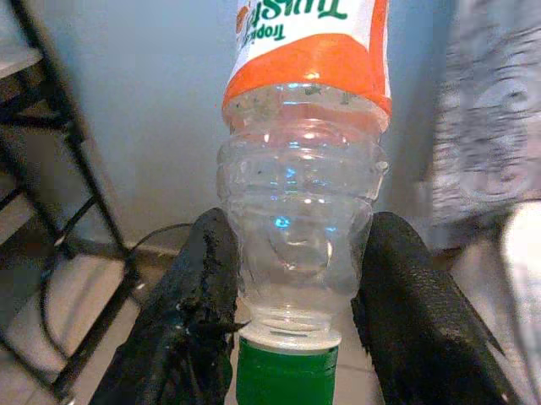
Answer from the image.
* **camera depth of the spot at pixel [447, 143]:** 440 mm.
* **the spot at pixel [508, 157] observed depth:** 418 mm.
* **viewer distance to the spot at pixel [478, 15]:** 386 mm.
